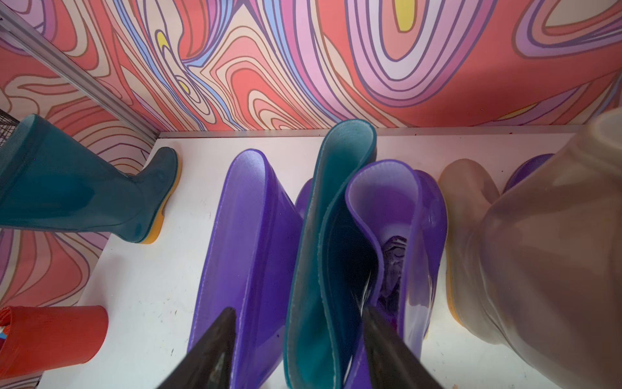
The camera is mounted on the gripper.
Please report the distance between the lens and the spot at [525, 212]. 6.7 in
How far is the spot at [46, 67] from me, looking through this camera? 19.9 in
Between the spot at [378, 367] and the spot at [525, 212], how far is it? 7.0 in
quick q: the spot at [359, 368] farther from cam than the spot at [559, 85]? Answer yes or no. no
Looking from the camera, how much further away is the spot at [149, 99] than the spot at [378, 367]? 20.4 in
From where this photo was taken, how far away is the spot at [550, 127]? 15.1 in
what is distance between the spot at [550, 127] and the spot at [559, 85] 3.1 in
